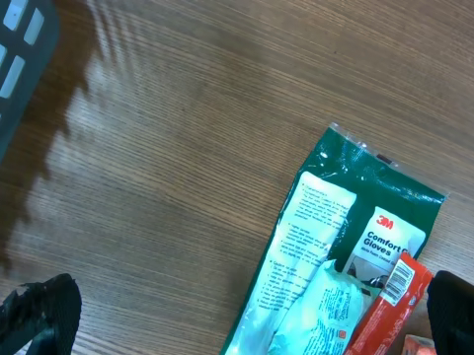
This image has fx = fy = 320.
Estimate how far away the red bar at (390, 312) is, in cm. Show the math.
True size ≈ 2.7 cm
Endpoints: (374, 302), (405, 321)
Apparent size = √((405 − 374)² + (321 − 302)²) = 36 px
Distance from the camera = focal length × true size / apparent size = 320 × 2.7 / 36 = 24.0 cm
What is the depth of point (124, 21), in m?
0.254
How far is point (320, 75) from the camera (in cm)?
28.1
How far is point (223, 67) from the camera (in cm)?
26.7
